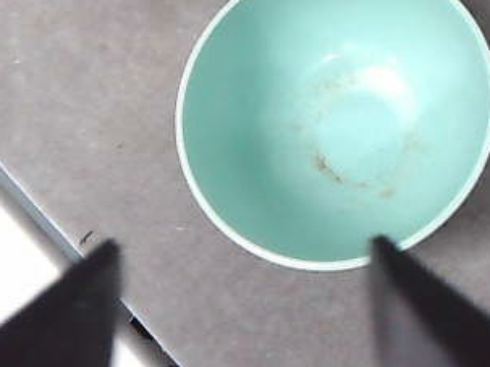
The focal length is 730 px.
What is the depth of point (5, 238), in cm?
36.0
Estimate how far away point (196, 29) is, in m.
0.359
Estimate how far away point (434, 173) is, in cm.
28.2
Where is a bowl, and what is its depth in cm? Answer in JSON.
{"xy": [337, 109], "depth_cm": 32.1}
